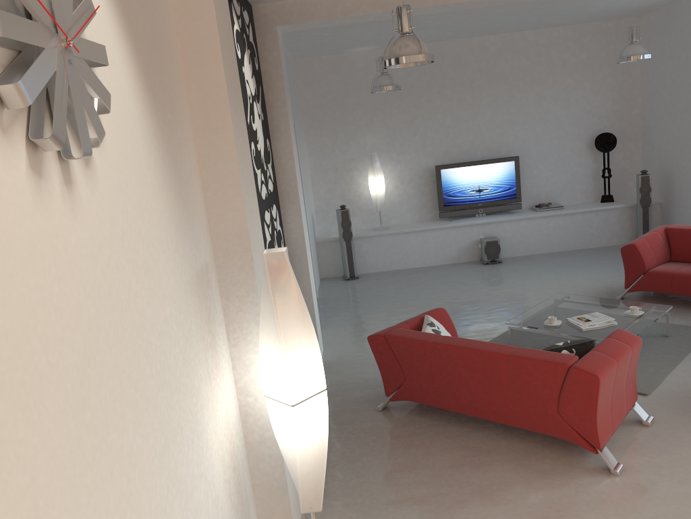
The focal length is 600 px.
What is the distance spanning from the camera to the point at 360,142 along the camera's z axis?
32.5 ft

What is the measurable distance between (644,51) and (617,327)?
368 centimetres

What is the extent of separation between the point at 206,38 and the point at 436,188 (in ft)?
24.7

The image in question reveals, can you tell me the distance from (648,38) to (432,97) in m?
3.41

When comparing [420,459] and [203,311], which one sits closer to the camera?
[203,311]

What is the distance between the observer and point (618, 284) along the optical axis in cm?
757

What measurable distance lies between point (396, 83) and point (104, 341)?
20.1ft

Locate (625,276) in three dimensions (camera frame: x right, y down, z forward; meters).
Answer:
(3.22, 0.20, 6.86)

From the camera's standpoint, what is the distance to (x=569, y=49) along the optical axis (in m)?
9.58

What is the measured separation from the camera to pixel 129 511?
177 cm

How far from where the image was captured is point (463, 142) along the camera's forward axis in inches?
390

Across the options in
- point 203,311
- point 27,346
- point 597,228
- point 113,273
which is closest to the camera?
point 27,346

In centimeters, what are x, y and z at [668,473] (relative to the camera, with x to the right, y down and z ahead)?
(200, 132, 370)

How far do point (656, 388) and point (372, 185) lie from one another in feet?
19.0

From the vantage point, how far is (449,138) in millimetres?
9890

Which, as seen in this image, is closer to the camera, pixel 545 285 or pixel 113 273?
pixel 113 273

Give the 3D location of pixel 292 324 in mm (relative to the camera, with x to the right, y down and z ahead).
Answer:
(-250, 308, 2826)

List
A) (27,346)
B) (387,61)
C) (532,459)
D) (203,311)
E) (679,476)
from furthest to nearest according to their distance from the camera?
1. (387,61)
2. (532,459)
3. (679,476)
4. (203,311)
5. (27,346)

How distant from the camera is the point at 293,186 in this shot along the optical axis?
579cm

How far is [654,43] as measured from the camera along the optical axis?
912 cm

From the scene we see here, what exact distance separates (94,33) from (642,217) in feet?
29.7

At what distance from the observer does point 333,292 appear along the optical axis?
8.81 metres

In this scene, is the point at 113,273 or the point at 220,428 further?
the point at 220,428
